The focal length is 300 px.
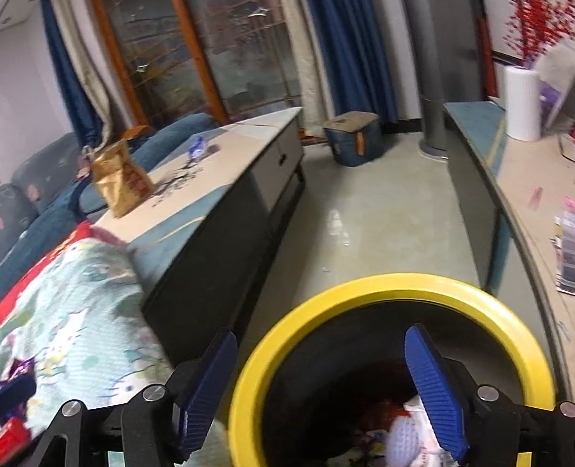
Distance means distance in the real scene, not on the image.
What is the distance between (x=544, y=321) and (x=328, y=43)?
1807mm

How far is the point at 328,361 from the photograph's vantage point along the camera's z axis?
316 millimetres

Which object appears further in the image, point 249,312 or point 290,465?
point 249,312

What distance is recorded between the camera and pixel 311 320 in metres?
0.295

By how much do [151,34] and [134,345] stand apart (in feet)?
8.904

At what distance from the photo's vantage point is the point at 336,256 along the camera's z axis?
3.706ft

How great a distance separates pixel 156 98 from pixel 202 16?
87.8 centimetres

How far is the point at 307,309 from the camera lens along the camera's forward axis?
302 millimetres

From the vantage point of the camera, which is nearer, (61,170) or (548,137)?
(548,137)

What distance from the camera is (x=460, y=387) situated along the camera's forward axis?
2.72 inches

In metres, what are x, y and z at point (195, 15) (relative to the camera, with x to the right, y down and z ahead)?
(-0.770, -1.739, 1.875)

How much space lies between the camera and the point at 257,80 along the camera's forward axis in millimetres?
2177

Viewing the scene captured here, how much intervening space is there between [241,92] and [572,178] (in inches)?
91.69

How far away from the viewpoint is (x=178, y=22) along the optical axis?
75.37 inches

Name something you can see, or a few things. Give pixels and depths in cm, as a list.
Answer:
- low cabinet (228, 203): 88.5 cm
- gold snack bag (120, 183): 97.3 cm
- small blue wrapper (198, 146): 119.4 cm
- blue box (357, 138): 157.3 cm
- yellow-rimmed bin (513, 340): 19.4 cm

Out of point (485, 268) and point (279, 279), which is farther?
point (279, 279)

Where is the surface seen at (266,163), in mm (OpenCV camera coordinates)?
(-82, -272, 1155)

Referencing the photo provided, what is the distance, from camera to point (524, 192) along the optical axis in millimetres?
442
